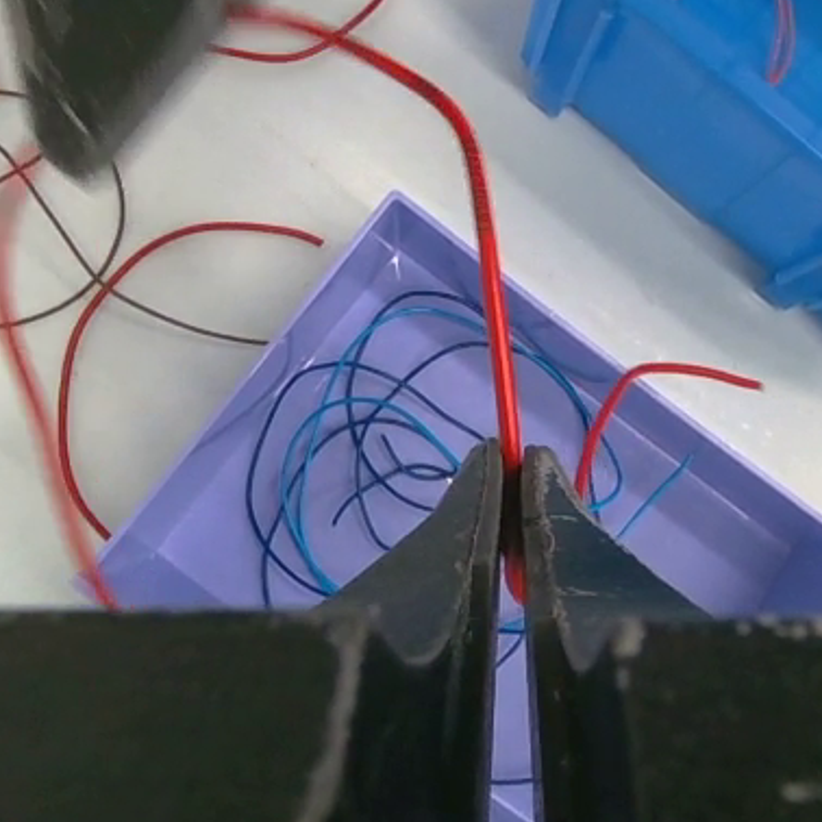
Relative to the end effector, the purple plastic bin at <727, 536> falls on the right.
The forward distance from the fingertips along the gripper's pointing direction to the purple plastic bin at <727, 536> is 0.097 m.
